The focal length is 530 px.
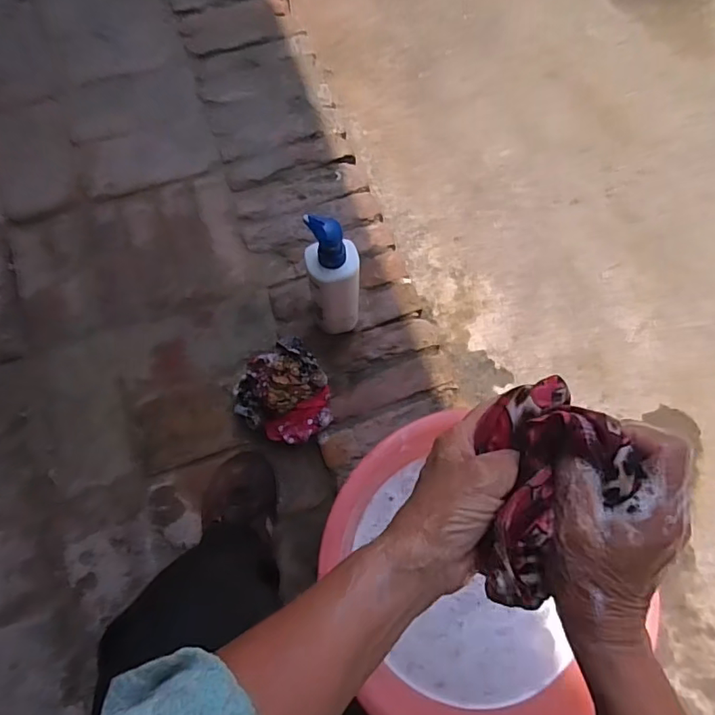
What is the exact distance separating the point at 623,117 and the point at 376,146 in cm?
50.0

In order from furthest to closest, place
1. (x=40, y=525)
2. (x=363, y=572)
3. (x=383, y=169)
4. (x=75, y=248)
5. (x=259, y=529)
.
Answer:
1. (x=383, y=169)
2. (x=75, y=248)
3. (x=40, y=525)
4. (x=259, y=529)
5. (x=363, y=572)

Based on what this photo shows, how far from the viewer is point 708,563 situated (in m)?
0.800

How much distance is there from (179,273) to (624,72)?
975 mm

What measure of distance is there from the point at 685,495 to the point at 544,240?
76.0 cm

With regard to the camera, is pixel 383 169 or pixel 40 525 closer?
pixel 40 525

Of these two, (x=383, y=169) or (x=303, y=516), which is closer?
(x=303, y=516)

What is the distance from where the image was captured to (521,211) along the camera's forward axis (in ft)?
3.240

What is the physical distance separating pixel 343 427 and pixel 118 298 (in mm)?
419

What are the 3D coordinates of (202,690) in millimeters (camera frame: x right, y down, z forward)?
(-72, 155, 246)

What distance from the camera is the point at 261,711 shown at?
23.8cm

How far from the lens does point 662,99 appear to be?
41.59 inches

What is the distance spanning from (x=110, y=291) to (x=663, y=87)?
1.129 metres

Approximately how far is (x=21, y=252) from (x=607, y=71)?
3.812 ft

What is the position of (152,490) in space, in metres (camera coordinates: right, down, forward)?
(-0.289, 0.188, 0.744)

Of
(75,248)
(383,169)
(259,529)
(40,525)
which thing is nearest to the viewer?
(259,529)

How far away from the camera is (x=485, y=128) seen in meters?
1.015

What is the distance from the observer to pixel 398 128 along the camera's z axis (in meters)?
1.031

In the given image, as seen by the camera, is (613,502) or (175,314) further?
(175,314)

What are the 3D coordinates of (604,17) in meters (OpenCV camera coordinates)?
(0.535, -0.738, 1.145)

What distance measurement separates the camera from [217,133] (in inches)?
36.51

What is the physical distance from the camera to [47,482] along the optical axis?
0.752 meters

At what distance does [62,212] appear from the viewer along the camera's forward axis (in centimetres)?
88.4
